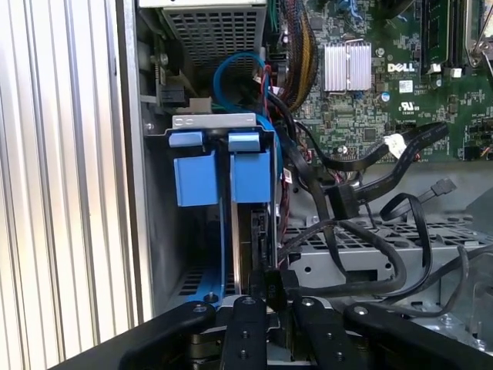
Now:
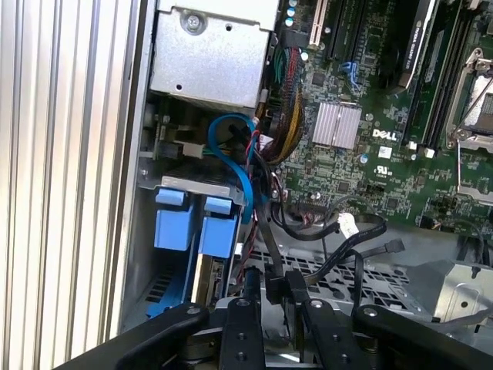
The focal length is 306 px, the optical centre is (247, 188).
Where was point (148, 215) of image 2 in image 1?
[163, 182]
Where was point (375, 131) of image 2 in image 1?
[390, 66]
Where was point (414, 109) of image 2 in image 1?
[426, 31]
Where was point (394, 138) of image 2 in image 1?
[411, 69]
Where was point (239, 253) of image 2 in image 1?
[278, 215]
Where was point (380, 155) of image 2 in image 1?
[401, 90]
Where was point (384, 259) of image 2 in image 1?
[433, 208]
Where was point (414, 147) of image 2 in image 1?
[438, 69]
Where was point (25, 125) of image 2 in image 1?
[12, 145]
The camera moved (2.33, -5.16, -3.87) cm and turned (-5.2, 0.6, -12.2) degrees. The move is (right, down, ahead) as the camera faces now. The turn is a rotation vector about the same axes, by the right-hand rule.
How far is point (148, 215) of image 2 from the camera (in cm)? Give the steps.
Same point in image 1: (163, 182)
Lens distortion: small
Corrected for the turn = (163, 182) rotated by (5.2, -0.6, 12.2) degrees = (165, 136)
Shift in y = 136 - 215 = -79 px
Pixels from centre = 136 - 188 = -52 px
Depth = (focal length × move down - pixels from centre × move ahead) / shift = (306 × (-5.16) - (-52) × (-3.87)) / (-79) = (-1578.96 - 201.24) / (-79) = -1780.2 / (-79) = 22.5 cm
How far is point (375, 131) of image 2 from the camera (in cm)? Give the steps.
Same point in image 1: (390, 66)
Lens distortion: small
Corrected for the turn = (390, 66) rotated by (5.2, -0.6, 12.2) degrees = (417, 68)
Shift in y = 68 - 131 = -63 px
Pixels from centre = 68 - 188 = -120 px
Depth = (focal length × move down - pixels from centre × move ahead) / shift = (306 × (-5.16) - (-120) × (-3.87)) / (-63) = (-1578.96 - 464.4) / (-63) = -2043.36 / (-63) = 32.4 cm
